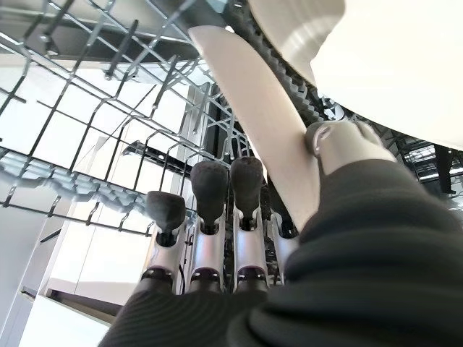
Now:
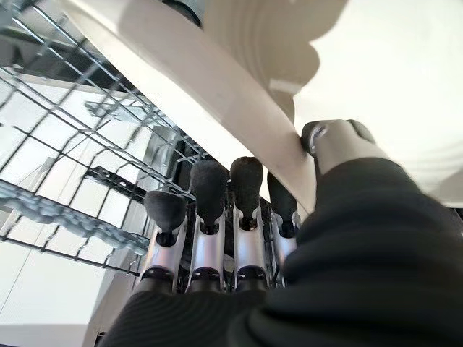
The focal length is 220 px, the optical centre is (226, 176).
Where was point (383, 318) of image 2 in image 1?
on the gripper
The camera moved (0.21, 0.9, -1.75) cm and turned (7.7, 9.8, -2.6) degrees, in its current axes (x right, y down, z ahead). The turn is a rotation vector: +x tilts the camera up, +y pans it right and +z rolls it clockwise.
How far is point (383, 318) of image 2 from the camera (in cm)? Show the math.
Match in image 1: it moves with the camera, so can't triangulate
Depth by eye: about 3.9 cm
